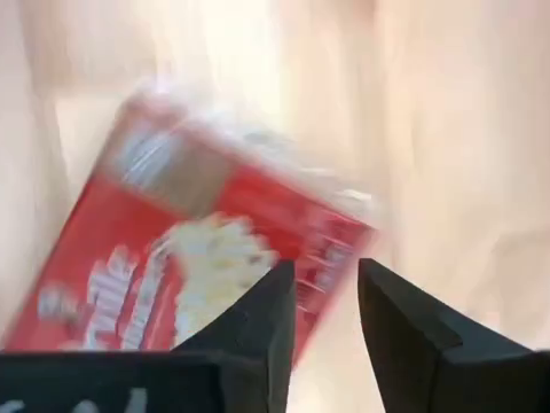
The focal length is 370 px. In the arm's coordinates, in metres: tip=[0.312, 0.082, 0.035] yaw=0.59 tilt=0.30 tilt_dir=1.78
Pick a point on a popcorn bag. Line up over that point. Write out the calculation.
Popcorn bag: at (199, 207)
Going straight down, the gripper lands at: (308, 244)
Error right in the picture ~ -0.044 m
Error up in the picture ~ 0.016 m
Picture right, in the arm's axes = (cos(yaw), sin(yaw)) = (cos(0.59), sin(0.59)) = (0.831, 0.556)
Picture up, in the arm's axes = (-sin(yaw), cos(yaw)) = (-0.556, 0.831)
Move = error right * picture right + error up * picture up = -0.044 * (0.831, 0.556) + 0.016 * (-0.556, 0.831) = (-0.045, -0.011) m
New position = tip + move = (0.312, 0.082) + (-0.045, -0.011) = (0.267, 0.071) m
Distance to move = sqrt((-0.045)**2 + (-0.011)**2) = 0.046 m
Lined up before the move (within 0.02 m)? 0.046 >= 0.02, so no
